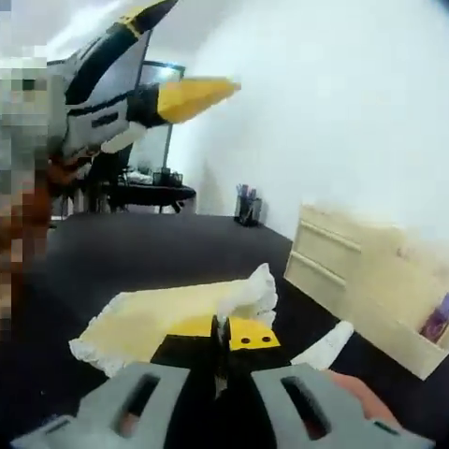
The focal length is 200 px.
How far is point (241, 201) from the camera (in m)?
0.72
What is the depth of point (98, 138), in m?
0.10
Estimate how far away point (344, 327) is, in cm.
19.3
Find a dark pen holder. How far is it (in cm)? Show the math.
Pixel: (248, 210)
Edges: (236, 210), (259, 213)
Size in pixels = √((259 - 236)² + (213 - 210)²) = 23 px
Actual size ≈ 8.7 cm
Distance from the camera = focal length · actual size / size in pixels = 200 · 8.7 / 23 = 75.7 cm
